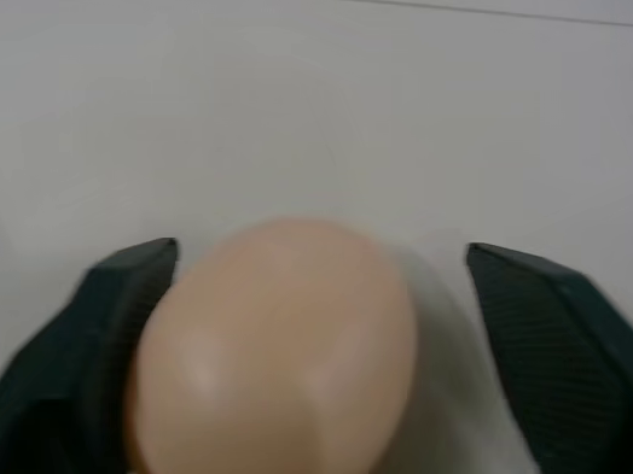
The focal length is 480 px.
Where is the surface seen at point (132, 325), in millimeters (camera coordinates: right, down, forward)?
(-29, 14, 72)

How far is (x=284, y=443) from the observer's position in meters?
0.06

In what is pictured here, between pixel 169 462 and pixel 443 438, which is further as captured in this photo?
pixel 443 438

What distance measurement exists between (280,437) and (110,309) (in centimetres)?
3.0

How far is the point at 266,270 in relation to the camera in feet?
0.24

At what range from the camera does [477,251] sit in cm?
10.1

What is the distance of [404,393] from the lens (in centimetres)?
7.5

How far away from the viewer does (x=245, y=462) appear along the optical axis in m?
0.06

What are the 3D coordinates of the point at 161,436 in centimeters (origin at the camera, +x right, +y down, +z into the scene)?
(-2.1, 2.7, 6.2)

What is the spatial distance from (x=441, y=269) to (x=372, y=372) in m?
0.05

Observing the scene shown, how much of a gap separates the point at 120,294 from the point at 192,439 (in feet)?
0.08

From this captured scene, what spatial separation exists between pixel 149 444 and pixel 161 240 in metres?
0.04

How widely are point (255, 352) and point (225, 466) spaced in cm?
1.5

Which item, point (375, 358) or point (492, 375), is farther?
point (492, 375)

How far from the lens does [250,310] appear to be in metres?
0.07

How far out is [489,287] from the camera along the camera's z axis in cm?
9.3

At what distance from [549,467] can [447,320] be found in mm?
34

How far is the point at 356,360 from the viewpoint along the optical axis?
69 mm

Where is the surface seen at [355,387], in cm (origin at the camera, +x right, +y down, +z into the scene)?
(0.5, 2.1, 6.8)

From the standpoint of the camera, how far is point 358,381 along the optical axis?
6.8 centimetres
